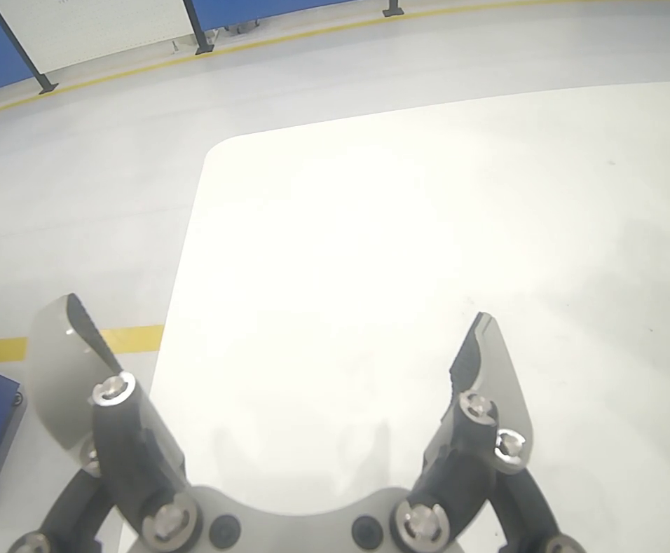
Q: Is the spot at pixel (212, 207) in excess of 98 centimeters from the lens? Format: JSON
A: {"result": false}
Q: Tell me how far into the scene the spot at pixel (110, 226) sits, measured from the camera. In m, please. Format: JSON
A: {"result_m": 1.482}
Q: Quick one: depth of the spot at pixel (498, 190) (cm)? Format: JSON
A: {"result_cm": 41.4}
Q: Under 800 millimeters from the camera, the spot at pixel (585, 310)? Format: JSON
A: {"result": true}
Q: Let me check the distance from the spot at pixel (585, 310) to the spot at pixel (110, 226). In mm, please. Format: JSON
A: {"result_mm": 1753}
